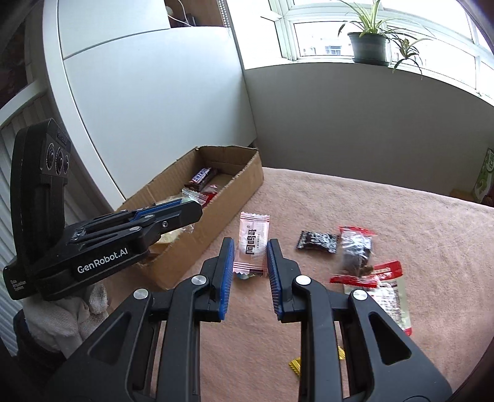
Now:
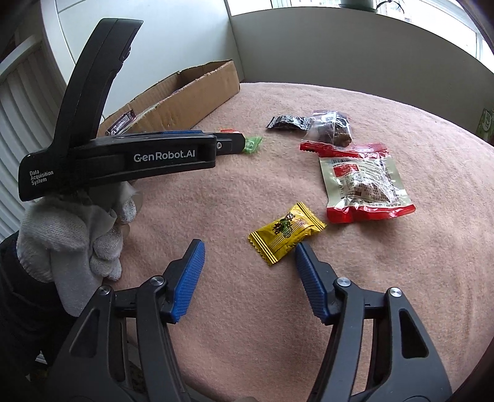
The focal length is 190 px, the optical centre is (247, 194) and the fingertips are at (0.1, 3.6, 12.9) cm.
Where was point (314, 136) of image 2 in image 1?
[341, 262]
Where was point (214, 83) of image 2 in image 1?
[241, 184]
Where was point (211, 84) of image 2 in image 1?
[239, 186]
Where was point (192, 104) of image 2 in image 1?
[221, 213]
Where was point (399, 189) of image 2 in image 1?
[404, 311]
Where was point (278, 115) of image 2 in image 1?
[306, 227]
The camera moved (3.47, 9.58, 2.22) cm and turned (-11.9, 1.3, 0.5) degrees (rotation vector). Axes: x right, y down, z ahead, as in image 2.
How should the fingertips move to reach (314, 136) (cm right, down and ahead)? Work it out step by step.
Same point in image 1: (341, 262)
Lens distortion: too large to triangulate
Depth ≈ 16.9 cm
Right of the camera ≈ 6.4 cm
Down from the camera ≈ -5.6 cm
Offset = (right, down, depth) − fingertips = (6.4, -5.6, 16.9) − (0.1, 3.6, 12.9) = (6.3, -9.2, 4.0) cm
Between the fingers? no
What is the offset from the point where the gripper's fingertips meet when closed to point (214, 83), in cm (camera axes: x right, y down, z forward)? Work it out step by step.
Same point in image 1: (241, 184)
Lens distortion: too large to triangulate
Depth ≈ 24.9 cm
Right of the camera ≈ -5.1 cm
Down from the camera ≈ -16.8 cm
Offset = (right, down, depth) − fingertips = (-5.1, -16.8, 24.9) − (0.1, 3.6, 12.9) = (-5.2, -20.4, 12.0) cm
Between the fingers? no
